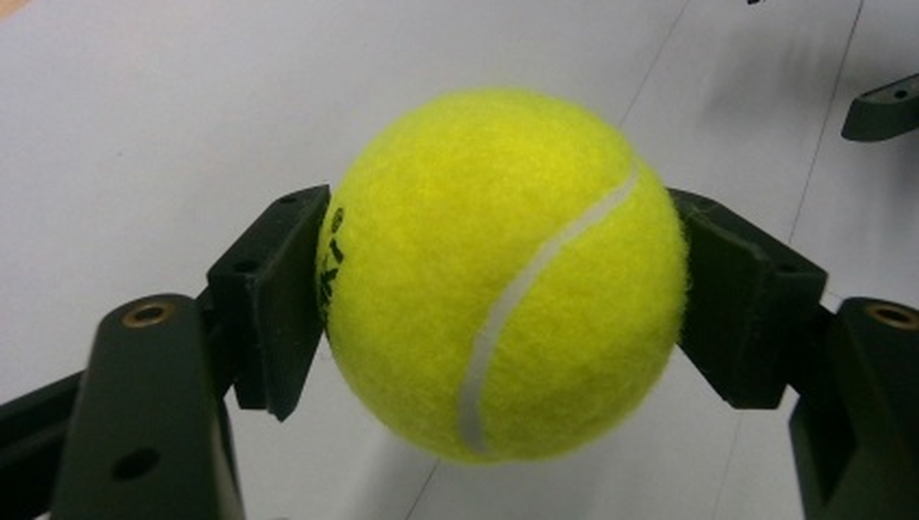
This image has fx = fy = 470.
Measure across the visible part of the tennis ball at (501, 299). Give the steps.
Physical size ≈ 5.3 cm
Edge pixels: (501, 89), (501, 460)
Apparent size = 460 - 89 = 371 px
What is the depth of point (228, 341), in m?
0.075
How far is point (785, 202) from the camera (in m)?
0.225
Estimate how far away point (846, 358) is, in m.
0.065
